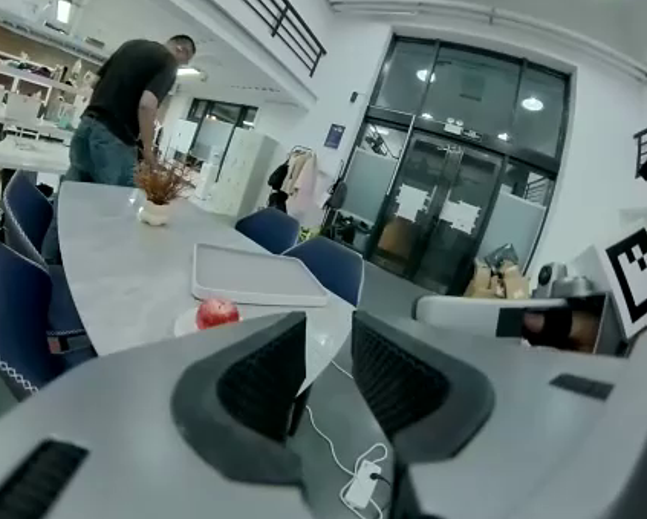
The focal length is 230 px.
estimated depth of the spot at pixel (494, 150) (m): 2.88
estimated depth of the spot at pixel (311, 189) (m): 3.76
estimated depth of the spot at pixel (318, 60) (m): 3.51
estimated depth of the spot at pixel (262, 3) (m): 1.95
